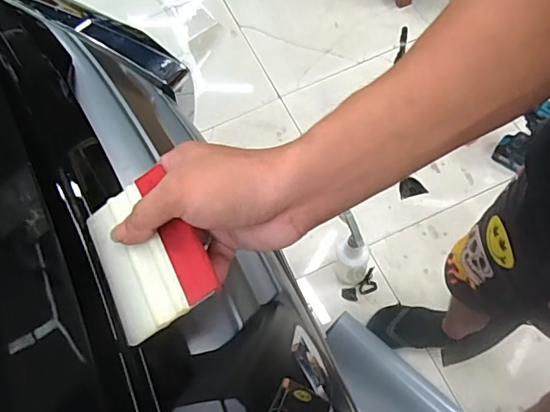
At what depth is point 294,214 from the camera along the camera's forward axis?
0.981ft

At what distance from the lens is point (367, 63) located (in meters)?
1.747

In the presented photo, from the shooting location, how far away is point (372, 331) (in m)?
1.308

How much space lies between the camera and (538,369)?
1201 mm

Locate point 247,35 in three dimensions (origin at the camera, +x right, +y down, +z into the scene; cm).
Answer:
(-10.5, -64.7, 186.4)

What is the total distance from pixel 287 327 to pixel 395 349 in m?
0.917

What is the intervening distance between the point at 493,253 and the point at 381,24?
1.461 meters

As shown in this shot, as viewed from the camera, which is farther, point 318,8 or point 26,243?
point 318,8

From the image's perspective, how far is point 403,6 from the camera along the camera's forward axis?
72.68 inches

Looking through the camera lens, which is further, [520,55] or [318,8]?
[318,8]

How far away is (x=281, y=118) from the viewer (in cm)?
172.9

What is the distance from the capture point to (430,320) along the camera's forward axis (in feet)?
4.200

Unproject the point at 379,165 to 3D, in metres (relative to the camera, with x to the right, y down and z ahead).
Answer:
(0.065, -0.025, 0.302)

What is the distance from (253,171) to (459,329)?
3.382ft

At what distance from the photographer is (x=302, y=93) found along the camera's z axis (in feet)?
5.655

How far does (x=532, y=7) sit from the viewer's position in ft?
0.967

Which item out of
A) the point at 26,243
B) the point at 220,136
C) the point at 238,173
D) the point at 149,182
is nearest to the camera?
the point at 238,173

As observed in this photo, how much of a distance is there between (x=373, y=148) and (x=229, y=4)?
1825 millimetres

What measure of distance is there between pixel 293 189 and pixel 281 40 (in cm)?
168.5

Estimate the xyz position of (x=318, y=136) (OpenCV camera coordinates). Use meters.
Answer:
(0.026, -0.042, 0.296)

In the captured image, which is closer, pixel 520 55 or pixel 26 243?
pixel 520 55

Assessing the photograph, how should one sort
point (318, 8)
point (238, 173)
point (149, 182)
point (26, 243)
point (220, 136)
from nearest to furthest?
point (238, 173) → point (149, 182) → point (26, 243) → point (220, 136) → point (318, 8)

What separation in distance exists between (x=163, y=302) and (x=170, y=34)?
6.321 feet
